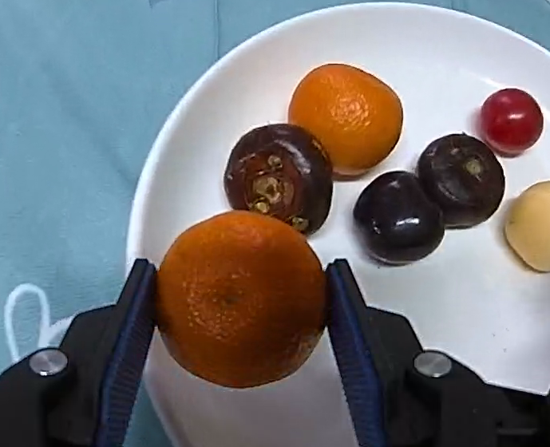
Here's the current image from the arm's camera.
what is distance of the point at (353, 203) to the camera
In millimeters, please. Approximately 205 millimeters
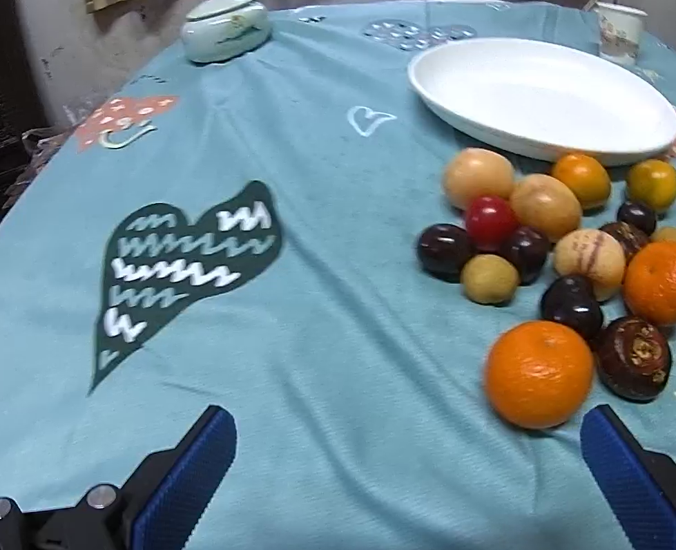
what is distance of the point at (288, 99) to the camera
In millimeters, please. Approximately 410 millimeters
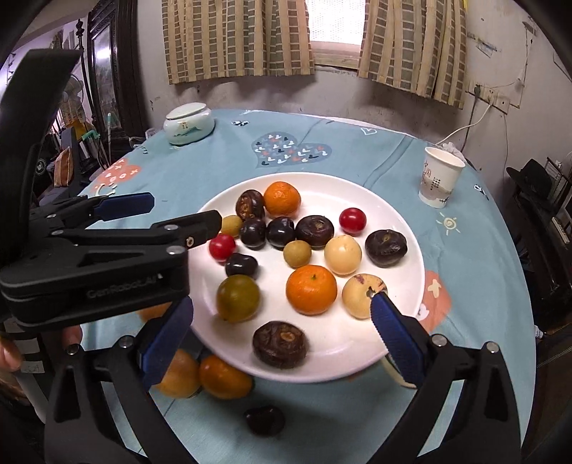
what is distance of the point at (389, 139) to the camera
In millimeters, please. Approximately 450 millimeters
